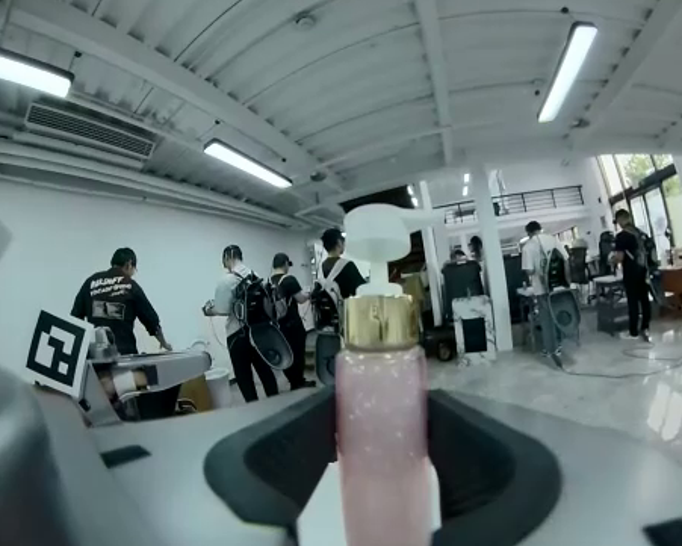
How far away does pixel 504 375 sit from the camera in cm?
191.6

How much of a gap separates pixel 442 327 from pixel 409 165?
8.216 feet

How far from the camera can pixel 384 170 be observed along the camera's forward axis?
3.24m

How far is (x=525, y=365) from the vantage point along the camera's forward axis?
6.431ft

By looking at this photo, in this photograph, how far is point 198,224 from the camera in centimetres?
307.4

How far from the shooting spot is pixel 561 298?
1740 millimetres

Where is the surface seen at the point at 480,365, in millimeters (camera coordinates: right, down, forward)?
(1668, 1152, 2342)

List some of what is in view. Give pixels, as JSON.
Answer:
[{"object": "bottle", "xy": [383, 465]}]

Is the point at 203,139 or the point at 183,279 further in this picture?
the point at 183,279

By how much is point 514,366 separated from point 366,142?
3253 mm

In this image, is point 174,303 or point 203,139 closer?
point 203,139

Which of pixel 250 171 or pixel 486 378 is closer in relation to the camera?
pixel 486 378

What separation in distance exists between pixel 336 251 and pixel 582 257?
12.160 feet

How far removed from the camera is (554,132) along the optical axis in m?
2.00

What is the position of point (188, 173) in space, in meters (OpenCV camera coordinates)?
(-2.062, -1.296, 2.720)

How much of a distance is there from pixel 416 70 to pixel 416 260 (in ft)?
11.72

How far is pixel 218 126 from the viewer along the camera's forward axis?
79.07 inches

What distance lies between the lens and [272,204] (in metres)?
4.15
